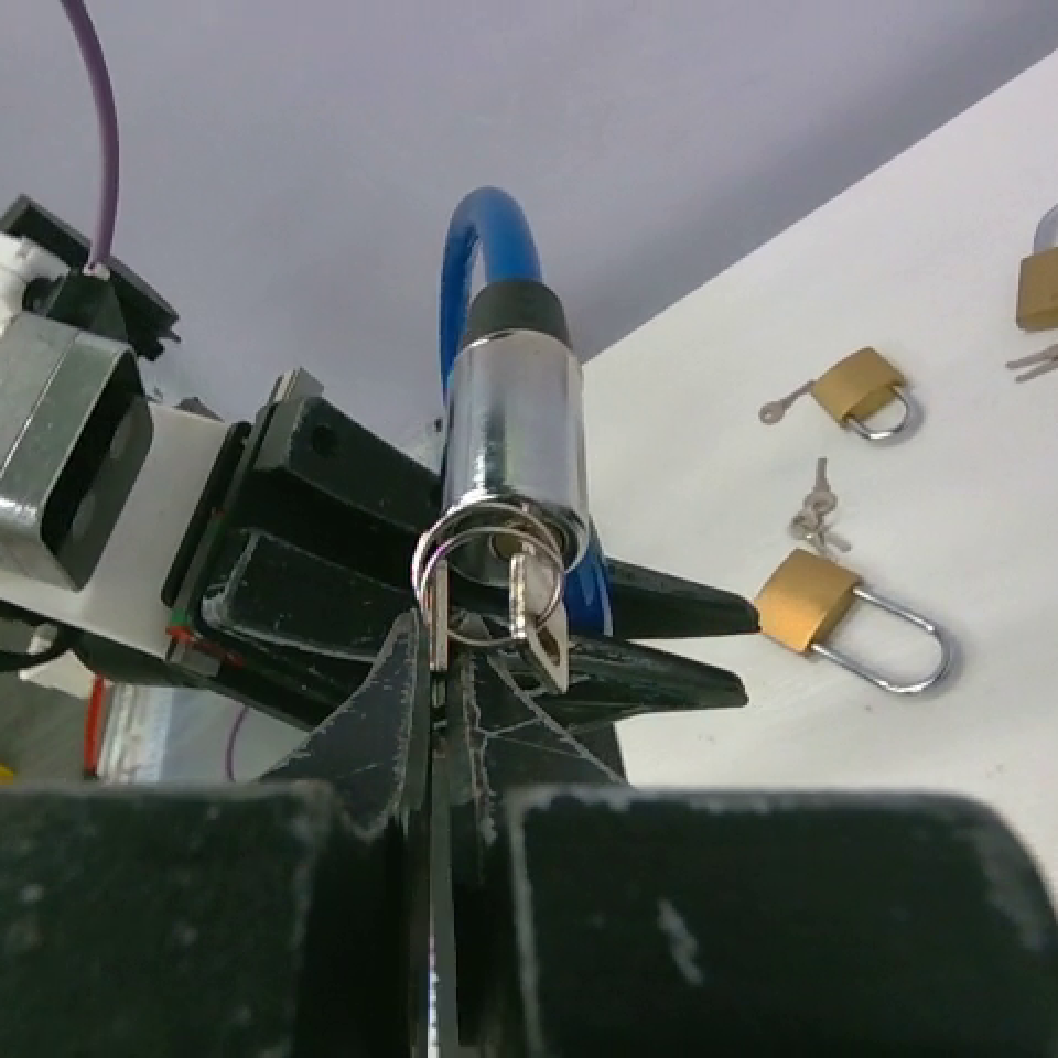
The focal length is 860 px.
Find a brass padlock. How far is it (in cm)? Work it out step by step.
Location: (810, 594)
Opposite edges: (769, 584), (946, 673)
Span in pixels = √((946 - 769)² + (673 - 584)²) = 198 px
Real span ≈ 10.7 cm
Distance from the camera = focal length × real span / span in pixels = 860 × 10.7 / 198 = 46.5 cm
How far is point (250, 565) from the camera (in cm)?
18.0
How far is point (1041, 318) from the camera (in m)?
0.50
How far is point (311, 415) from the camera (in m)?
0.20
